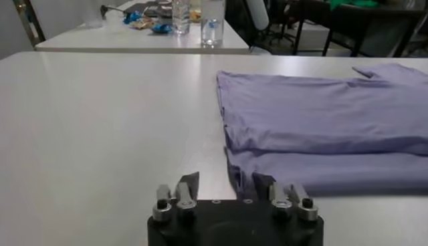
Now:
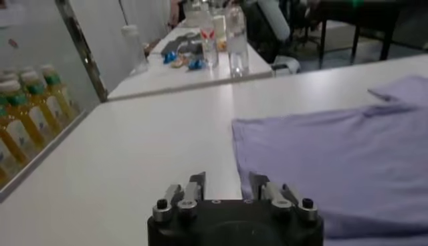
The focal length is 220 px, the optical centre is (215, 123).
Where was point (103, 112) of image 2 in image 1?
[24, 62]
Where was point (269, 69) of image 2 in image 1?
[245, 46]
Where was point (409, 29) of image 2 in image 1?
[374, 42]
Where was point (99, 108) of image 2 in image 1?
[21, 57]
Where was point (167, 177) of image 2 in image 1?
[88, 155]
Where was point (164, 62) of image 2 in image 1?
[125, 21]
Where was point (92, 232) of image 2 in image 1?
out of view
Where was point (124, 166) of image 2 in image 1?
[29, 134]
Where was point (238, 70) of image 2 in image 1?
[210, 42]
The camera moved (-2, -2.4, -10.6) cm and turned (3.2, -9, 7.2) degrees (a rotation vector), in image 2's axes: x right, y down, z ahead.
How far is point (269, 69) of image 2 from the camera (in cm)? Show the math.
Same point in image 1: (245, 46)
Lens distortion: small
Without the rotation = (245, 46) rotated by (-3.2, 9, -7.2) degrees = (271, 52)
Disparity in y = 52 - 69 = -17 px
Pixels from centre = 52 - 123 = -71 px
Depth = (focal length · move down - pixels from centre · move ahead) / disparity = (220 · (-2.4) - (-71) · (-10.6)) / (-17) = (-528 - 752.6) / (-17) = -1280.6 / (-17) = 75.3 cm
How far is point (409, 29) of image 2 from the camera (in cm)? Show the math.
Same point in image 1: (374, 42)
Lens distortion: small
Without the rotation = (374, 42) rotated by (-3.2, 9, -7.2) degrees = (416, 22)
Disparity in x = 416 - 409 = 7 px, too small to triangulate
Depth by eye ≈ 212.6 cm
